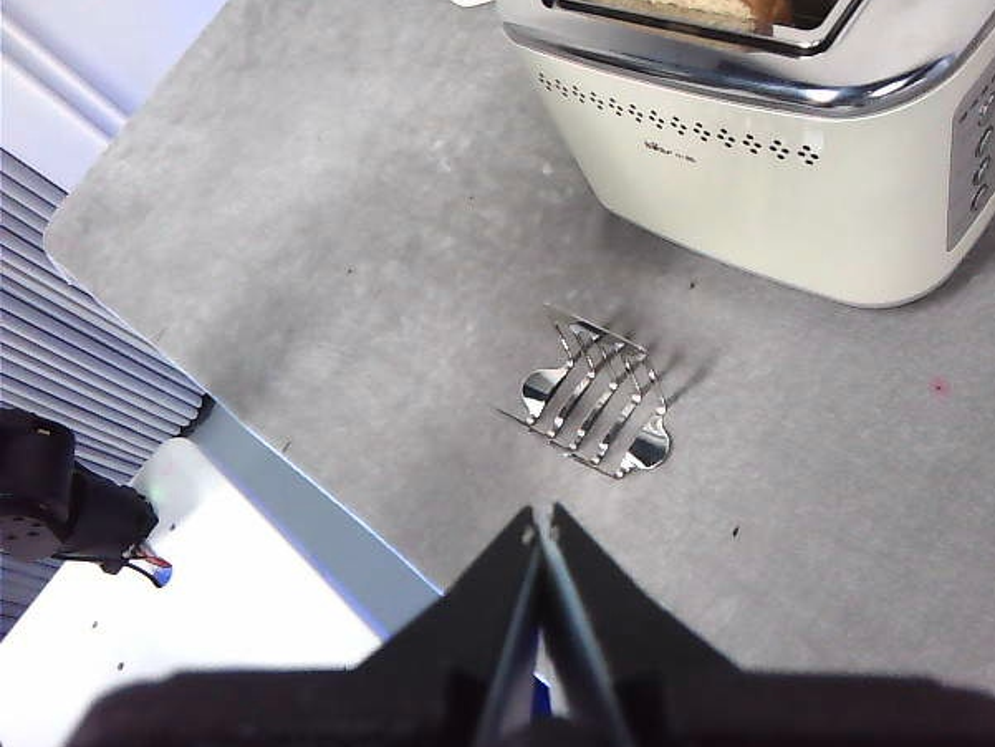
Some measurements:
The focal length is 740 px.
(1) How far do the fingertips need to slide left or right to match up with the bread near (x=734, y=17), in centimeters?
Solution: 8 centimeters to the right
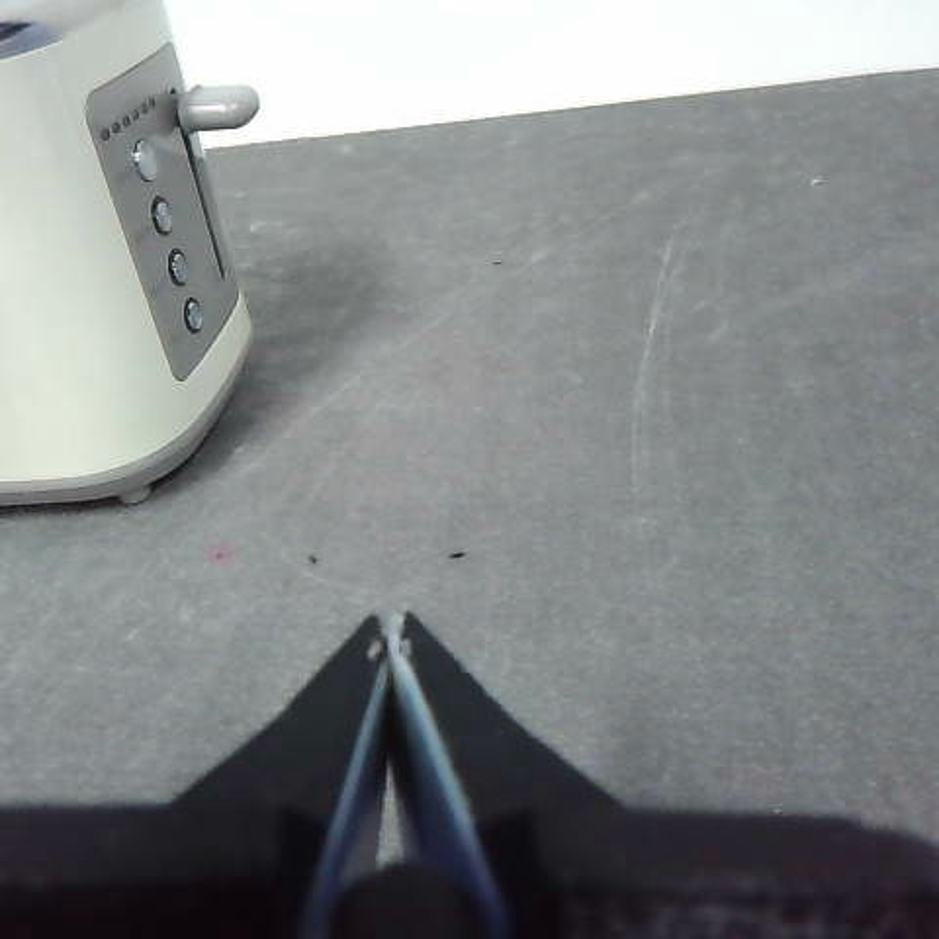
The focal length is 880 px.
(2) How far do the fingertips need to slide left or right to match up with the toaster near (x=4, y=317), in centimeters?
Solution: 13 centimeters to the left
